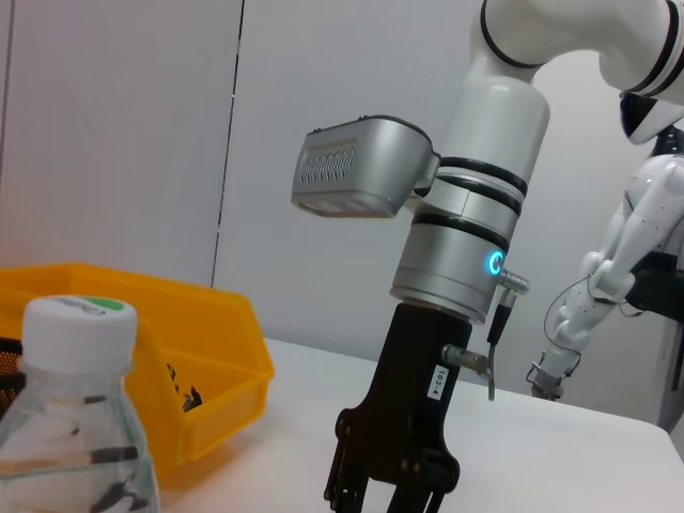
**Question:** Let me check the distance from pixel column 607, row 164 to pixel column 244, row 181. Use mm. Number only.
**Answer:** 1658

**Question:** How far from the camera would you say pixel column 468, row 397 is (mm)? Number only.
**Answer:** 775

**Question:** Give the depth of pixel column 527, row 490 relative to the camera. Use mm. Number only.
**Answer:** 543

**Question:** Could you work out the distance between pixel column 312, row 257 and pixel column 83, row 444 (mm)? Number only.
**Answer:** 734

